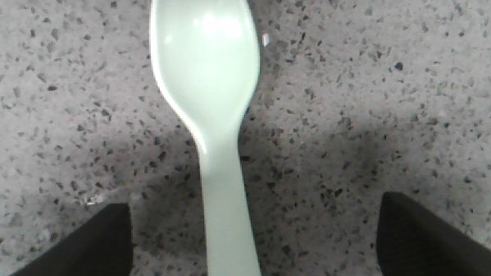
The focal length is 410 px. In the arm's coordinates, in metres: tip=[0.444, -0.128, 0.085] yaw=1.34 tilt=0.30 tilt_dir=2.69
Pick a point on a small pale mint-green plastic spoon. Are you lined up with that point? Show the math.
Small pale mint-green plastic spoon: at (205, 45)
Where the gripper would land: (251, 215)
Offset right in the picture: about -0.016 m
Offset up in the picture: about 0.053 m
Picture right, in the arm's axes = (cos(yaw), sin(yaw)) = (cos(1.34), sin(1.34)) = (0.229, 0.973)
Picture up, in the arm's axes = (-sin(yaw), cos(yaw)) = (-0.973, 0.229)
Move = offset right * picture right + offset up * picture up = -0.016 * (0.229, 0.973) + 0.053 * (-0.973, 0.229) = (-0.055, -0.003) m
Target = tip + move = (0.444, -0.128) + (-0.055, -0.003) = (0.389, -0.131) m
Length of the move = sqrt((-0.055)^2 + (-0.003)^2) = 0.055 m
Lined up (within 0.02 m)? 0.055 >= 0.02, so no
